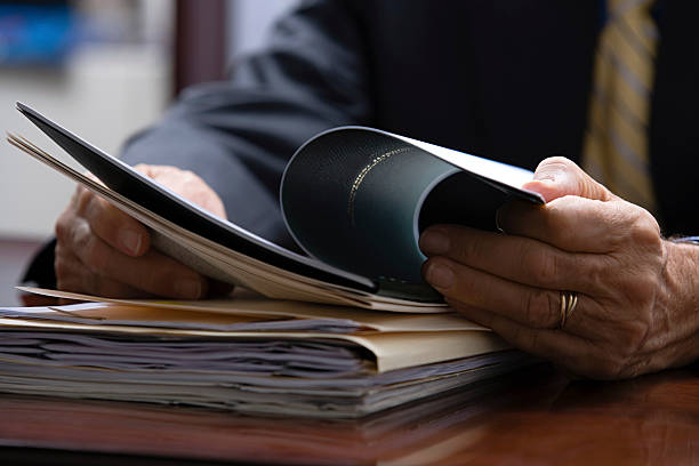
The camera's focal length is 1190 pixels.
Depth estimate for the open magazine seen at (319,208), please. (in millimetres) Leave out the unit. 642
